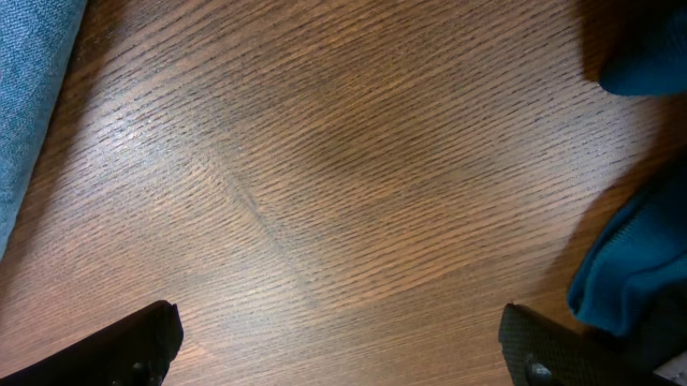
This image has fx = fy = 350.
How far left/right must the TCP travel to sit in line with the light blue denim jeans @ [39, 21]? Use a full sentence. The lateral shift required before the jaws line up with the light blue denim jeans is 8.4 centimetres left.
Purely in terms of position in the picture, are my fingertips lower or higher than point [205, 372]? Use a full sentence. In the picture, the fingertips appear higher than point [205, 372].
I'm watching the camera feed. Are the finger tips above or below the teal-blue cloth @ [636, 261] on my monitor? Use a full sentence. In the picture, the finger tips are below the teal-blue cloth @ [636, 261].
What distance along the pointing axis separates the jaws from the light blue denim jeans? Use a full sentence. The gripper's remaining advance to be level with the light blue denim jeans is 3.5 centimetres.
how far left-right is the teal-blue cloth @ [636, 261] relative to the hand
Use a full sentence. For the fingers to line up with the teal-blue cloth @ [636, 261], the hand should shift 11.8 centimetres right.
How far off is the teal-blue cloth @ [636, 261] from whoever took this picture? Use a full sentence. Seen from the camera, the teal-blue cloth @ [636, 261] lies at a depth of 13.8 centimetres.
